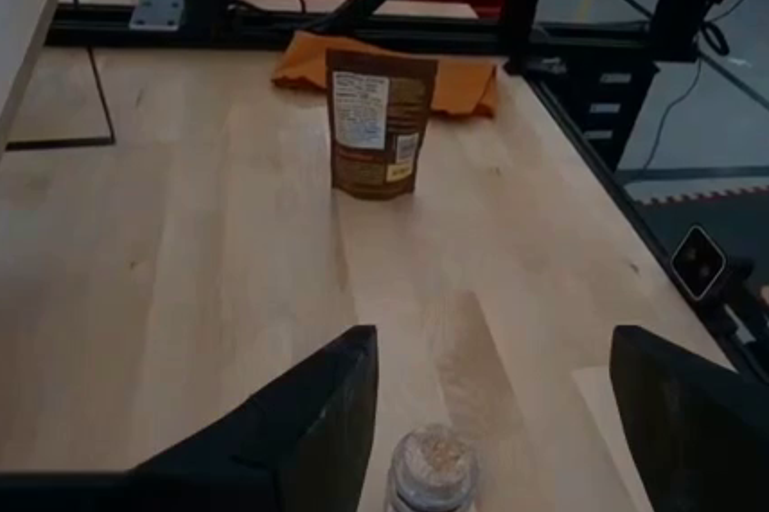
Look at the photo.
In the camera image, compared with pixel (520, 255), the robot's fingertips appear lower.
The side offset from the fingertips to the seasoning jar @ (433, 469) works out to 0.6 inches left.
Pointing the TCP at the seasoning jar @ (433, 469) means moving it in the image down.
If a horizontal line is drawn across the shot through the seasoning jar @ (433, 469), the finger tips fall above it.
